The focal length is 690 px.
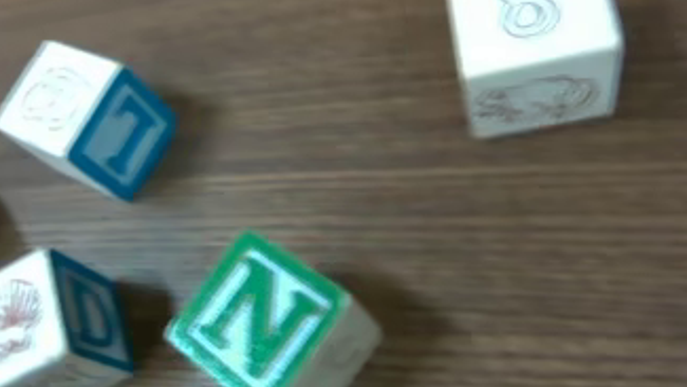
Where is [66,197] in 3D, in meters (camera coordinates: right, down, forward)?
(-0.084, 0.001, 0.201)

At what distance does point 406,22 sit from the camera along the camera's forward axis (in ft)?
0.633

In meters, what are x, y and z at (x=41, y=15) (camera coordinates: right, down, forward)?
(-0.108, -0.064, 0.238)

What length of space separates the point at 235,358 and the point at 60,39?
151 mm

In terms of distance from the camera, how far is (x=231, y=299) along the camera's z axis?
13.9 centimetres

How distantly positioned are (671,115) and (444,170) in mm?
50

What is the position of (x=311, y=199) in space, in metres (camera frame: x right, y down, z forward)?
(-0.009, 0.002, 0.178)

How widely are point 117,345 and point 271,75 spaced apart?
0.087 m

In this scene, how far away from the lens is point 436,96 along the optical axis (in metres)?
0.181

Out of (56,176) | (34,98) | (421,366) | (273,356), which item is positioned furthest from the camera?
(56,176)

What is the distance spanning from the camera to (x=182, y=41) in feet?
0.701

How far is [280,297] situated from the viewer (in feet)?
0.447

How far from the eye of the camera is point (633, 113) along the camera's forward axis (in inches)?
6.51

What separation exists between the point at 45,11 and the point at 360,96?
128 mm

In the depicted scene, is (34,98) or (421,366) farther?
(34,98)

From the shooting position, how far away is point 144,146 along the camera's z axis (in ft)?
0.624

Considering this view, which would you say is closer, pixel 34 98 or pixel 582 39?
pixel 582 39

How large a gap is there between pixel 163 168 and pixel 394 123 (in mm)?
67

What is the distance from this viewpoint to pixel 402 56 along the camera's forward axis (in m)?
0.189

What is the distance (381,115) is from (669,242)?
0.239ft

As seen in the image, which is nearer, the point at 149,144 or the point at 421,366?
the point at 421,366

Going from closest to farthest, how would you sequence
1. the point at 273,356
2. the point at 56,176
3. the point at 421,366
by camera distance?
the point at 273,356
the point at 421,366
the point at 56,176

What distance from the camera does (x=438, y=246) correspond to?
0.538 ft
